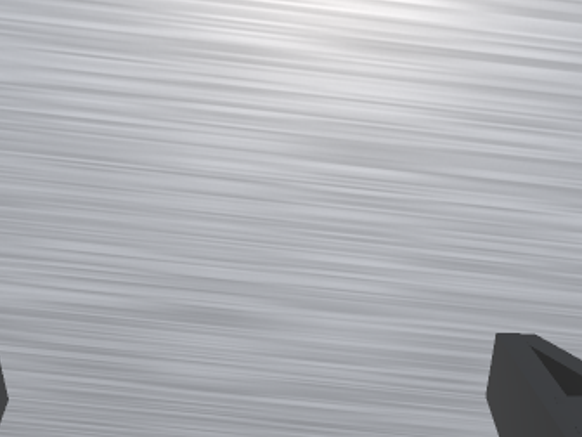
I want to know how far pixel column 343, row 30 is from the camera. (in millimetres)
Measured from the camera, pixel column 343, row 30 is 157 mm away.

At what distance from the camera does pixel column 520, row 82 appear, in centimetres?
The camera is separated from pixel column 520, row 82 by 16.4 cm.

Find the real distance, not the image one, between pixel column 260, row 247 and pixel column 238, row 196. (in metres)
Measured in 3D, the distance from pixel column 260, row 247 to pixel column 238, row 196 is 0.015 m.

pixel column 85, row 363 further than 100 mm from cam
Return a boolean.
True

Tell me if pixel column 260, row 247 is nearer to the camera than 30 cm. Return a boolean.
True

